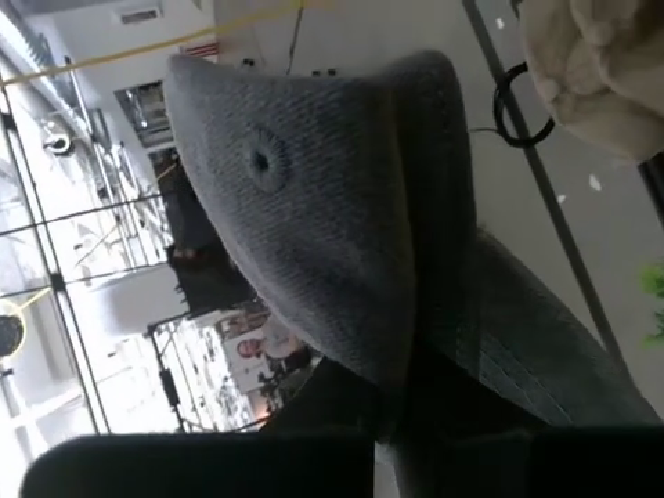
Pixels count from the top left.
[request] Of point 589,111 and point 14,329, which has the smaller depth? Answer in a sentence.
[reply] Pretty sure it's point 589,111.
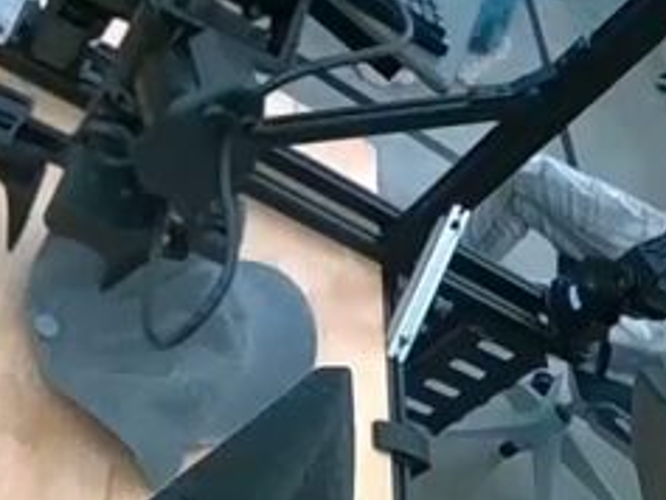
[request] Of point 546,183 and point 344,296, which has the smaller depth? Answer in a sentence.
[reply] Pretty sure it's point 344,296.
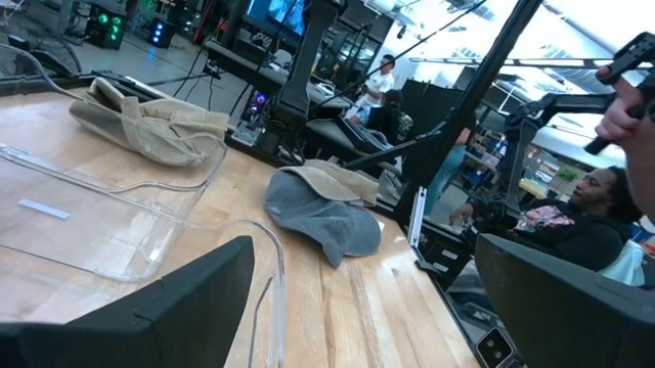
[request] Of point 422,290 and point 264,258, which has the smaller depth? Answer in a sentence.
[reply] Pretty sure it's point 264,258.
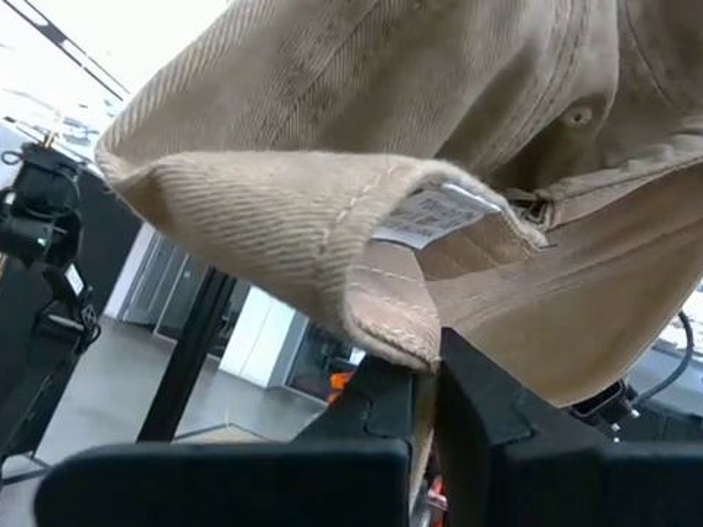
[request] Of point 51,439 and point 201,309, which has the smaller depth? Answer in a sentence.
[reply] Pretty sure it's point 201,309.
